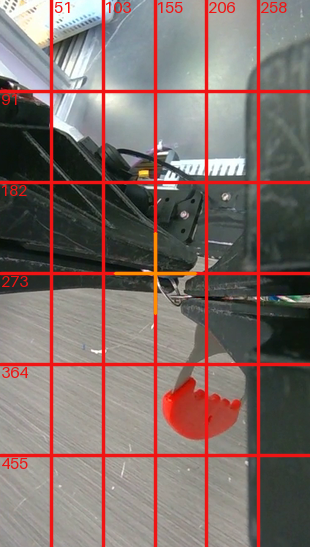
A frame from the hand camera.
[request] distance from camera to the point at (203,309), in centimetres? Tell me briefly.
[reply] 11.5 cm.
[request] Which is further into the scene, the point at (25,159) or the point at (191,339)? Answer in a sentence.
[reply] It's the point at (191,339).
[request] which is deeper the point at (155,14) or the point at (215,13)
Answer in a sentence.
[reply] It's the point at (155,14).
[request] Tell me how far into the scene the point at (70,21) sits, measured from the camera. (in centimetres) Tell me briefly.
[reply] 71.9 cm, roughly.
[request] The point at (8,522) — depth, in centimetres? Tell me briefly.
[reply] About 46.7 cm.
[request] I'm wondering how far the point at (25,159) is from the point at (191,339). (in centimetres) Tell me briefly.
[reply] Looks like 31.2 cm.
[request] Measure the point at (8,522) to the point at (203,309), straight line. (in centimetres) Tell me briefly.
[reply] About 53.1 cm.
